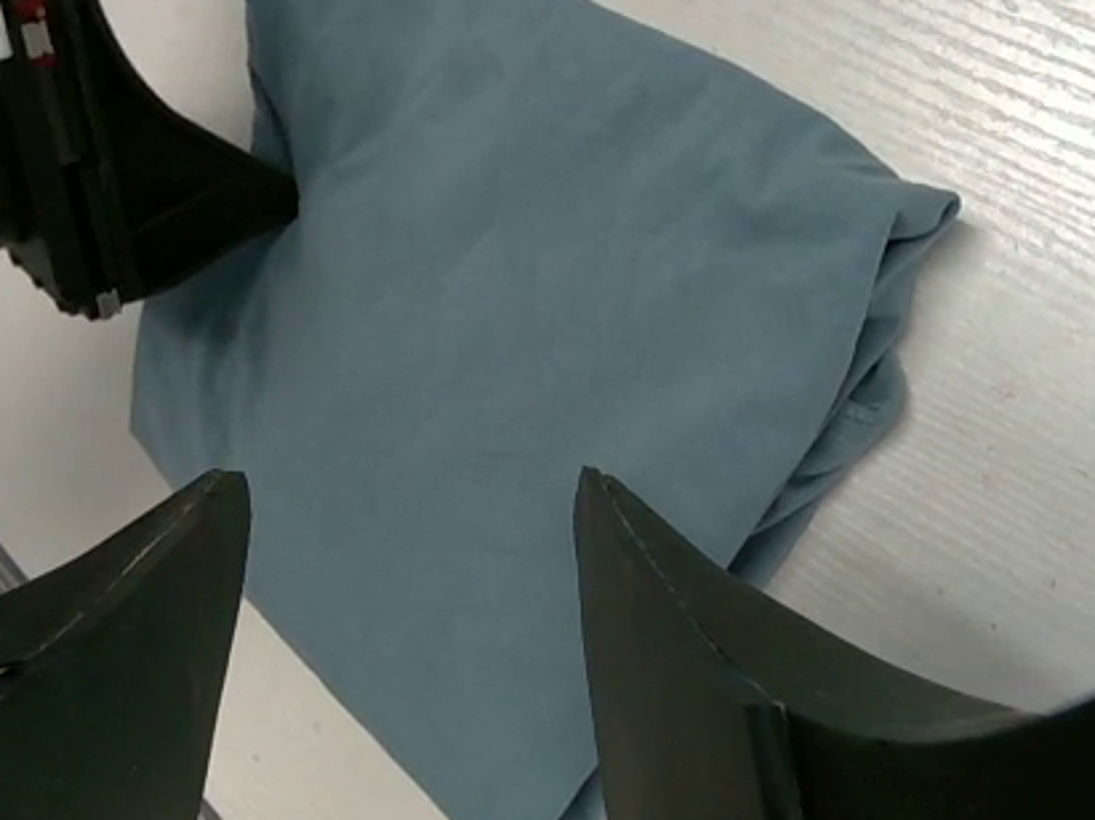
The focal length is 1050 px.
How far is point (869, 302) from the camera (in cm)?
25.4
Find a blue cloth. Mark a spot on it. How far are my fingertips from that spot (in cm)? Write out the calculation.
Where the fingertips would meet: pixel (409, 497), depth ~ 14.9 cm
Blue cloth: pixel (579, 246), depth ~ 30.3 cm
Ahead = object depth - fingertip depth = 30.3 - 14.9 = 15.4 cm
Right of the fingertips ~ 4.3 cm
Down from the fingertips ~ -5.6 cm
Straight-line distance = sqrt(ahead**2 + right**2 + down**2) = sqrt(15.4**2 + 4.3**2 + (-5.6)**2) = 16.9 cm
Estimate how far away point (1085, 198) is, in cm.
24.1
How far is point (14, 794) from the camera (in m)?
0.072
